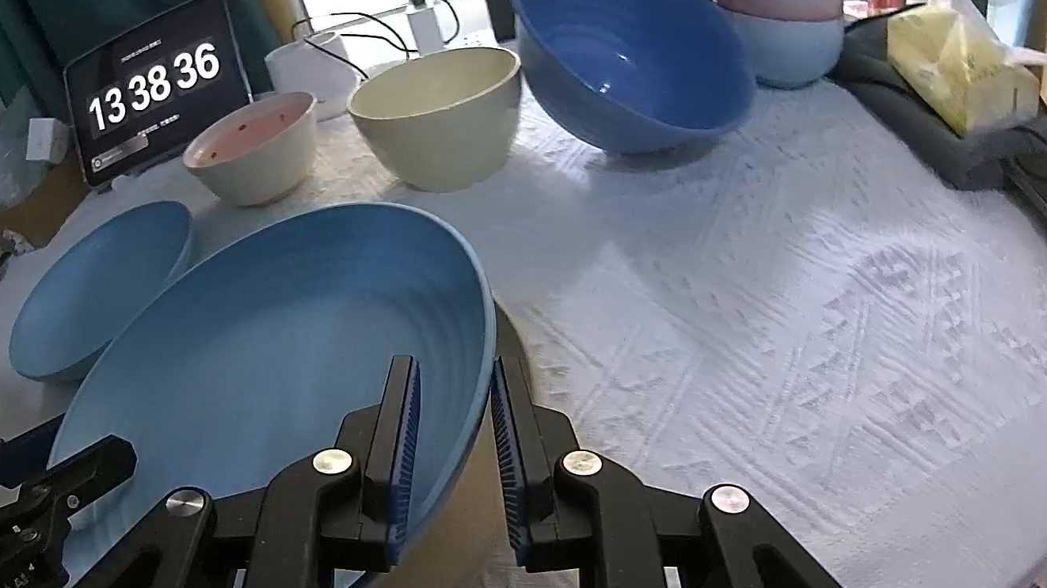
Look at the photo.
Would you mind estimating how wide the cream bowl located at (435, 118) is?
Options: 31.9 centimetres | 10.0 centimetres | 17.9 centimetres | 56.8 centimetres
10.0 centimetres
Work out how far the larger dark blue bowl located at (633, 61) is from the camera's viewpoint.
Options: 112.8 centimetres | 32.1 centimetres | 60.2 centimetres
32.1 centimetres
The blue plate located at (113, 271) or the cream bowl located at (435, 118): which one is farther away from the camera?
Options: the cream bowl | the blue plate
the blue plate
Not the pixel distance, the real one: how far is the larger dark blue bowl located at (633, 61) from the blue plate located at (113, 271)?
Options: 5.2 centimetres | 22.1 centimetres | 10.8 centimetres | 45.3 centimetres
45.3 centimetres
